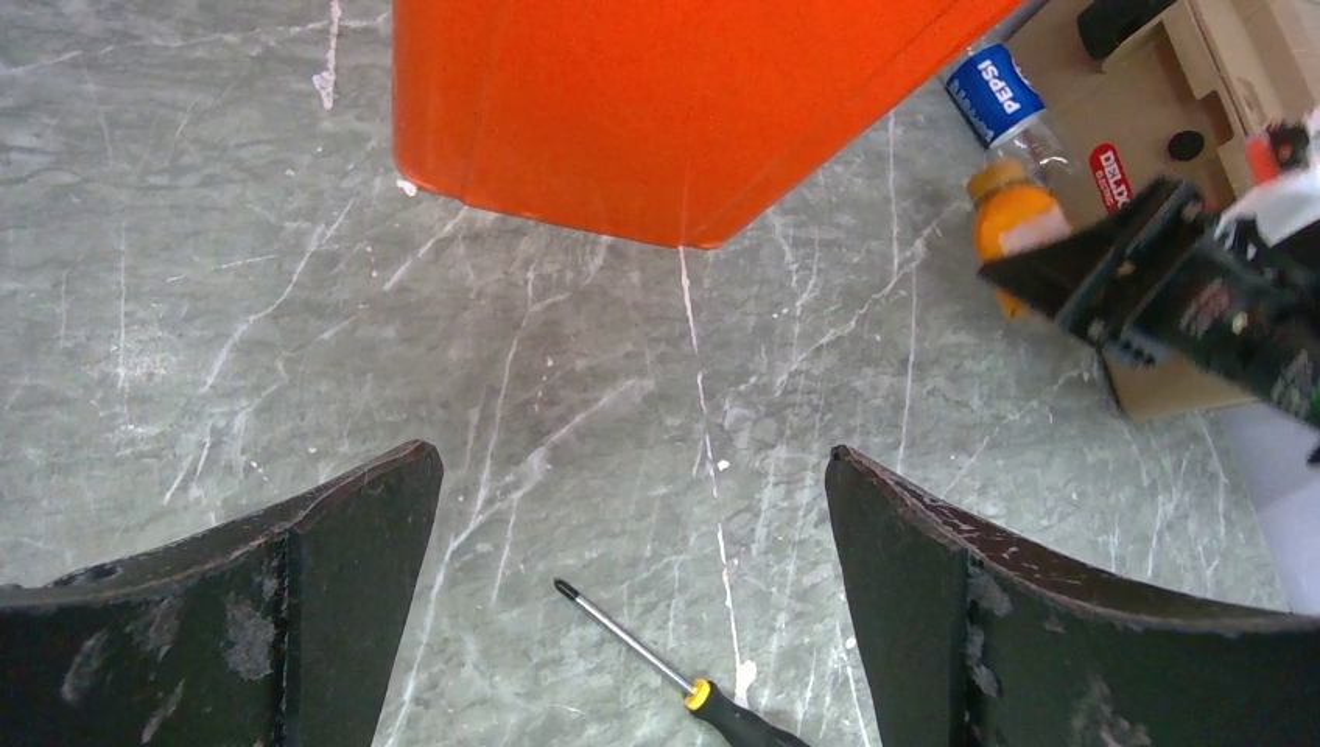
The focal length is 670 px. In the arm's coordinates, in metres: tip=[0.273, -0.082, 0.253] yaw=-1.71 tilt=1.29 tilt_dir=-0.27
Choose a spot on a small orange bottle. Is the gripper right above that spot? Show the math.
Small orange bottle: at (1020, 213)
Where the gripper would land: (461, 562)
Error right in the picture ≈ 0.328 m
Error up in the picture ≈ 0.236 m
Picture right, in the arm's axes = (cos(yaw), sin(yaw)) = (cos(-1.71), sin(-1.71)) = (-0.139, -0.990)
Picture up, in the arm's axes = (-sin(yaw), cos(yaw)) = (0.990, -0.139)
Move = error right * picture right + error up * picture up = 0.328 * (-0.139, -0.990) + 0.236 * (0.990, -0.139) = (0.188, -0.358) m
New position = tip + move = (0.273, -0.082) + (0.188, -0.358) = (0.461, -0.440) m
Length of the move = sqrt(0.188^2 + (-0.358)^2) = 0.404 m
Lined up (within 0.02 m)? 0.404 >= 0.02, so no
